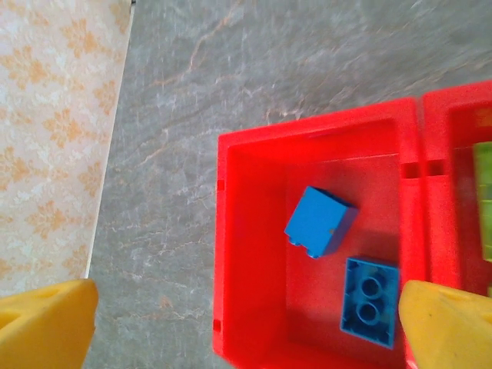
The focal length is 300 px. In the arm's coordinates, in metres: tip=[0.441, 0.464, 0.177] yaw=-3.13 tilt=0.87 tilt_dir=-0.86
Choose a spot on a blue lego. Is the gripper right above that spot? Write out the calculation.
Blue lego: at (371, 280)
Going straight down, the gripper lands at: (368, 262)
Gap right in the picture ~ 0.000 m
Gap up in the picture ~ -0.012 m
Picture right, in the arm's axes = (cos(yaw), sin(yaw)) = (cos(-3.13), sin(-3.13)) = (-1.000, -0.012)
Picture up, in the arm's axes = (-sin(yaw), cos(yaw)) = (0.012, -1.000)
Move = gap right * picture right + gap up * picture up = 0.000 * (-1.000, -0.012) + (-0.012) * (0.012, -1.000) = (0.000, 0.012) m
Target = tip + move = (0.441, 0.464) + (0.000, 0.012) = (0.441, 0.476) m
Distance to move = sqrt(0.000**2 + 0.012**2) = 0.012 m
Lined up (within 0.02 m)? 0.012 < 0.02, so yes
